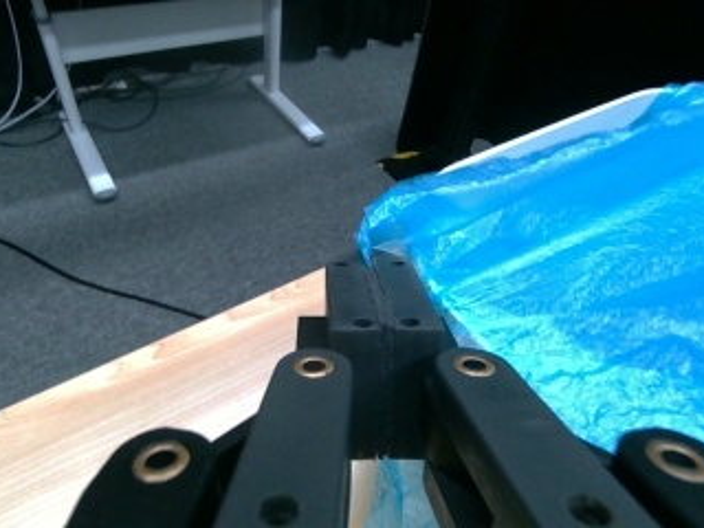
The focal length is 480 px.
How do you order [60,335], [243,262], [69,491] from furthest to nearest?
[243,262] > [60,335] > [69,491]

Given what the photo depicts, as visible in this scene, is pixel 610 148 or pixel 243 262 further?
pixel 243 262

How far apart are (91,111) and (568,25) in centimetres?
155.6

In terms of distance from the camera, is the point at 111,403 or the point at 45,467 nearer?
the point at 45,467

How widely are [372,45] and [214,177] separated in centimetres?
132.4

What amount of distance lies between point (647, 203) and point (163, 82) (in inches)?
79.76

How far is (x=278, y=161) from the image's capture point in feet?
5.363

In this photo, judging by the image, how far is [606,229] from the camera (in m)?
0.176

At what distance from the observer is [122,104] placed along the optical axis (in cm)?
172.7

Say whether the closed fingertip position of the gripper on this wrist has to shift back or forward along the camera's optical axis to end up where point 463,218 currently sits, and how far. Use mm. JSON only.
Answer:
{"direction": "forward", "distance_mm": 52}

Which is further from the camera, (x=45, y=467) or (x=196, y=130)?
(x=196, y=130)

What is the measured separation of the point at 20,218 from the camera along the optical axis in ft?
4.212

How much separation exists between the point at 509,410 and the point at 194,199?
1484mm

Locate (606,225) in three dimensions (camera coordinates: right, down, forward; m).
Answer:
(0.090, -0.014, 0.177)

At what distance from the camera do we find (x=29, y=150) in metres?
1.481

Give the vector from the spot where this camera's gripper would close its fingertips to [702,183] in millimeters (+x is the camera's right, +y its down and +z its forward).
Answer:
(127, -37, 70)

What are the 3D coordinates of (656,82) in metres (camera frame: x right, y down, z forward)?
(0.694, -0.416, 1.140)

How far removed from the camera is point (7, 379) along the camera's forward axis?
97.6cm

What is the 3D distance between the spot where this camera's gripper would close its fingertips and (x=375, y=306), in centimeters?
2.3

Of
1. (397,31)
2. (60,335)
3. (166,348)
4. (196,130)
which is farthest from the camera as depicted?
(397,31)

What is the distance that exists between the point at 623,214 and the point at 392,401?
0.137 meters

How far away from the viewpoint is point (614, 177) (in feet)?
0.596

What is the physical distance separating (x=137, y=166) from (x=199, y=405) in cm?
134.0

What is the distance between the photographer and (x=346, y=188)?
5.213 feet

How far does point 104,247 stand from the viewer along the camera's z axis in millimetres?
1258

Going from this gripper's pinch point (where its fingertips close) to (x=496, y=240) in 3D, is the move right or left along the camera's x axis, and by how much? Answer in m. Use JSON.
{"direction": "right", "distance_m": 0.048}

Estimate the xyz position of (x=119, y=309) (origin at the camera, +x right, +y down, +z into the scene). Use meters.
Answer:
(-0.574, 0.111, 1.138)
